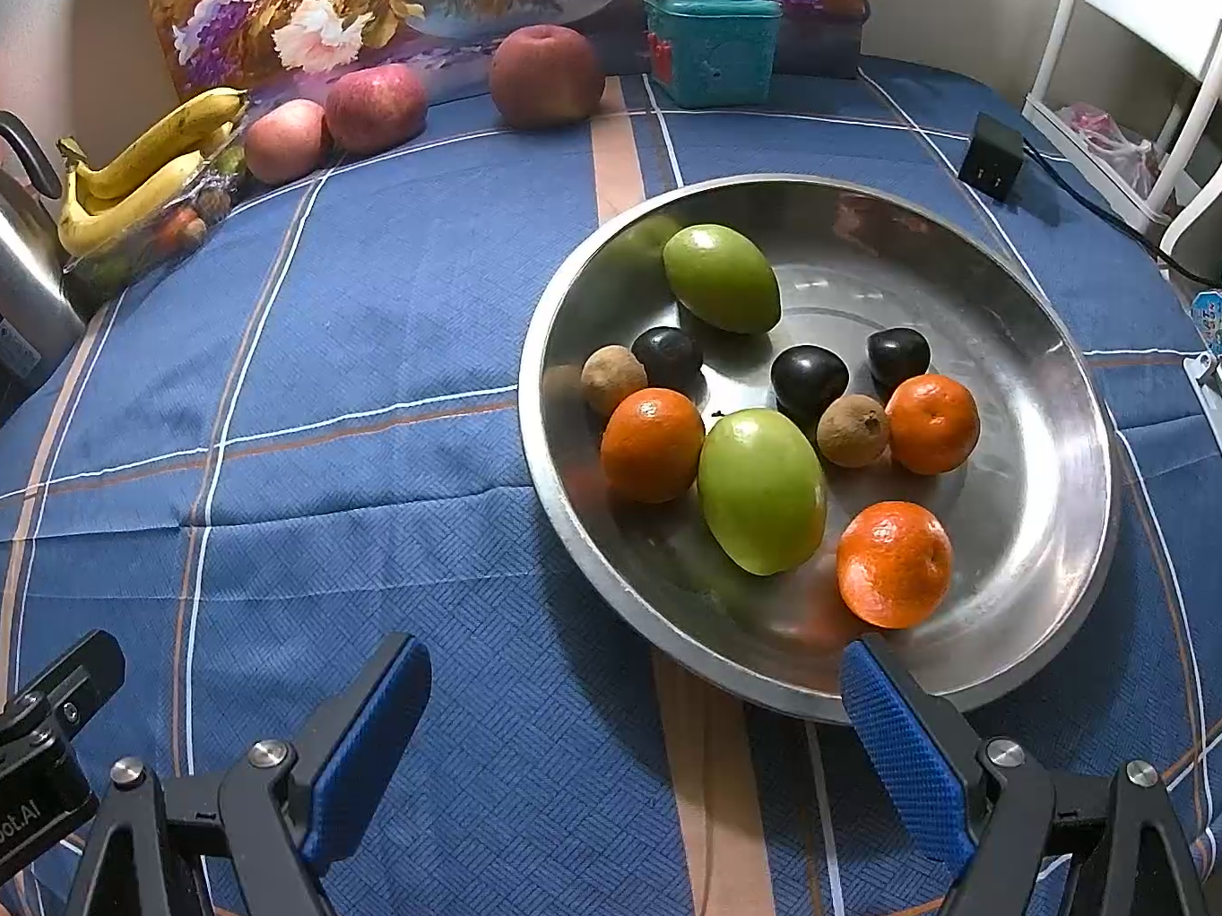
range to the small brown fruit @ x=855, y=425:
0.178 m
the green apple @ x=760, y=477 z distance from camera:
0.156 m
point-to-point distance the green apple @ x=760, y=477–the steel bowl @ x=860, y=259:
0.153 m
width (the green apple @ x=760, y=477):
0.038 m
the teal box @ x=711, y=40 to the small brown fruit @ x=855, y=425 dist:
0.287 m
